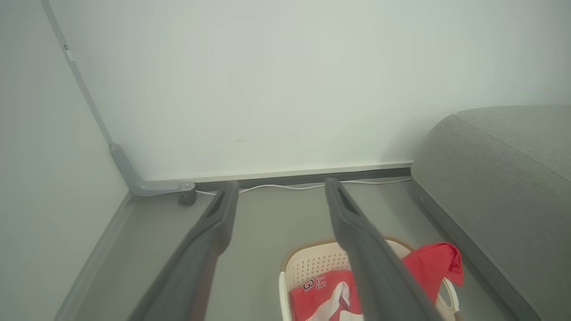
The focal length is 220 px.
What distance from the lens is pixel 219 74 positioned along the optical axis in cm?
59.6

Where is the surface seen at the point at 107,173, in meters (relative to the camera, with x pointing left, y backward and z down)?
(0.533, -0.625, 0.012)

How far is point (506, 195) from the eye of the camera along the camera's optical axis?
43.4cm

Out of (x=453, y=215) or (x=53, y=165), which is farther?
(x=453, y=215)

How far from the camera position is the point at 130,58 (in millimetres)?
540

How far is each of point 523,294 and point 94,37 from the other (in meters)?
1.106

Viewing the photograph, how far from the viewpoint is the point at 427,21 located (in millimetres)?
571

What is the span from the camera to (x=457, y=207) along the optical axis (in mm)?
554

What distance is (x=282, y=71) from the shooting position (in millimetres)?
611

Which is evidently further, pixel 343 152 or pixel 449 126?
pixel 343 152

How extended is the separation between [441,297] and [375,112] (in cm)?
54.8

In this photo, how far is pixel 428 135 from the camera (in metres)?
0.668

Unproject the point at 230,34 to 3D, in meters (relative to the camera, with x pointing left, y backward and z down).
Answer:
(0.142, -0.541, -0.341)

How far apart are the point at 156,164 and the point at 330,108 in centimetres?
62.5

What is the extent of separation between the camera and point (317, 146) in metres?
0.785

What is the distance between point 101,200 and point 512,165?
3.324ft

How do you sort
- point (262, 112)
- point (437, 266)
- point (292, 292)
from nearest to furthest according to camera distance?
point (437, 266)
point (292, 292)
point (262, 112)

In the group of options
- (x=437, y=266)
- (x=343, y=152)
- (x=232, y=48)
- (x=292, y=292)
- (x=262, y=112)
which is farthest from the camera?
(x=343, y=152)

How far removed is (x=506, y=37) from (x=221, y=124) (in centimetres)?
91.0

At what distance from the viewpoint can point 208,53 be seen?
1.838 feet

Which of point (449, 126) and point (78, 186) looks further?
point (449, 126)

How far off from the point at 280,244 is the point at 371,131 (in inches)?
19.55

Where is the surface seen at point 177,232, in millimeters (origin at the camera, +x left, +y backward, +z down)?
(347, -682, 203)
